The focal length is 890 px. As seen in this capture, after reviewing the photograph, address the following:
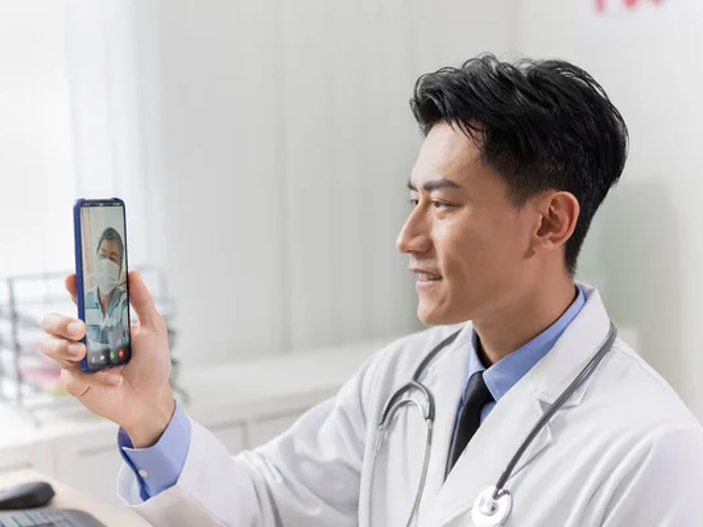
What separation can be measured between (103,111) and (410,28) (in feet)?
2.93

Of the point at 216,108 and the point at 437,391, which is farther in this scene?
the point at 216,108

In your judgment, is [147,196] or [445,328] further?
[147,196]

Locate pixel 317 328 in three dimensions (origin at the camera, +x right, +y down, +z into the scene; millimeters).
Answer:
(-93, 177, 2419)

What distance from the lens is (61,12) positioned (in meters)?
1.99

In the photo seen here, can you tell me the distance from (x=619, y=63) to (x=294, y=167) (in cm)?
91

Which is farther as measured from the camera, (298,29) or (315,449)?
(298,29)

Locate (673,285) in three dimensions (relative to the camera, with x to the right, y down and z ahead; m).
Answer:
(0.82, 0.06, 2.28)

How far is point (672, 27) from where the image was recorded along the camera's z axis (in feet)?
7.29

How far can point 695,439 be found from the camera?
996mm

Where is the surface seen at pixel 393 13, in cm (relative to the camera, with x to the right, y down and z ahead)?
(11, -68, 242)

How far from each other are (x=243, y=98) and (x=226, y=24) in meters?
0.18

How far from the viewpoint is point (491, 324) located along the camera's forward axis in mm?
1176

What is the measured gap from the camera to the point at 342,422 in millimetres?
1364

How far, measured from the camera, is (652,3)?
226 centimetres

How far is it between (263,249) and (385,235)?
14.7 inches

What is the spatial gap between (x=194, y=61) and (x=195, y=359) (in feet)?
2.41

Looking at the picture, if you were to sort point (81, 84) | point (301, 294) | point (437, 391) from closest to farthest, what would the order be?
point (437, 391) → point (81, 84) → point (301, 294)

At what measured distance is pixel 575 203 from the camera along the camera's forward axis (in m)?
1.12

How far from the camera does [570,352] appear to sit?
1115mm

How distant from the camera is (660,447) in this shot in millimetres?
973

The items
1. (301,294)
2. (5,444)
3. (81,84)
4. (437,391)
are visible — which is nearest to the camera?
(437,391)

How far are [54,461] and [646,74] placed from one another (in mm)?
1698
